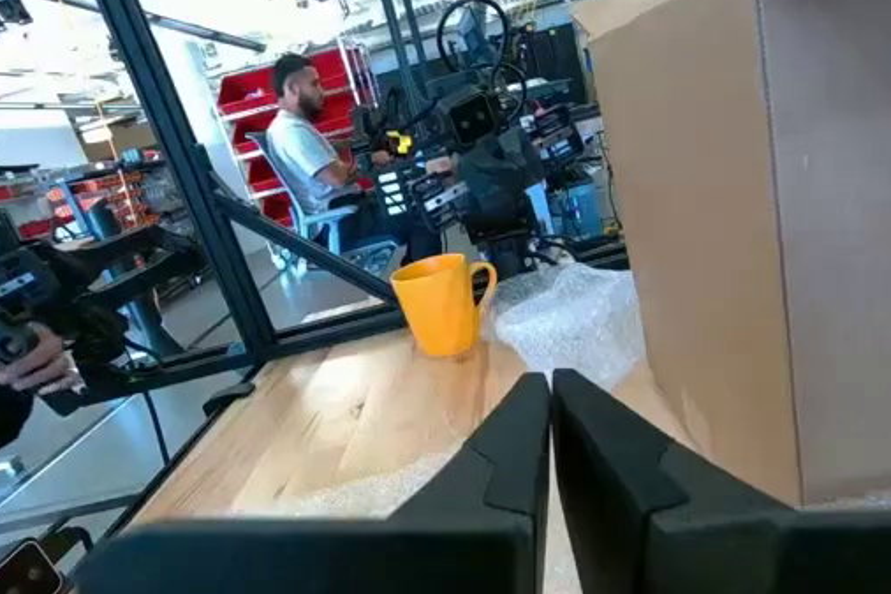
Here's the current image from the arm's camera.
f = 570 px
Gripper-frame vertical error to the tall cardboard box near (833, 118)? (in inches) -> 2 in up
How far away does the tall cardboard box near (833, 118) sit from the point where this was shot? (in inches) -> approximately 7 in
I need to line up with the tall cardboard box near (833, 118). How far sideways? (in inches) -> 4 in to the right
